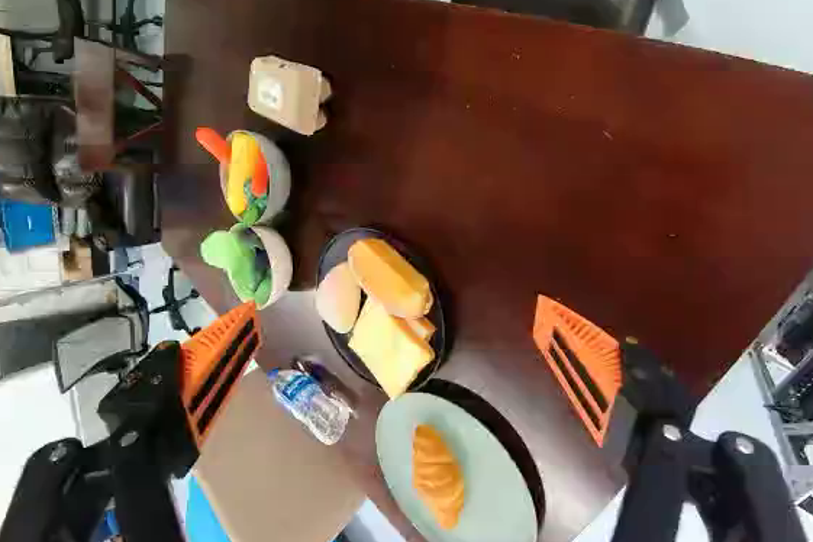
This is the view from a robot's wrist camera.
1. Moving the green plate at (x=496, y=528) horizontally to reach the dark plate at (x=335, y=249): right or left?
left
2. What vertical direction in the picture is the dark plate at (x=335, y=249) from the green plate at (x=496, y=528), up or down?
up
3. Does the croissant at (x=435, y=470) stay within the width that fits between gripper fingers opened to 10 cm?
yes
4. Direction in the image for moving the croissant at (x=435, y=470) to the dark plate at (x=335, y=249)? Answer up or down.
up
